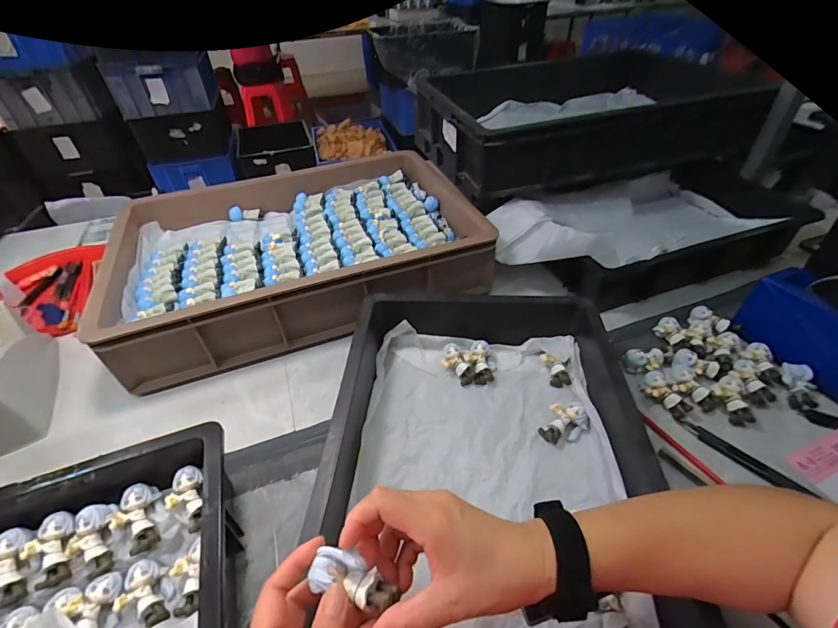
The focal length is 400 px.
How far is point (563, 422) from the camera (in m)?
0.458
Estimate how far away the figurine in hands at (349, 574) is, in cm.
26.4
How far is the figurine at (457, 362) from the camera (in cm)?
54.0
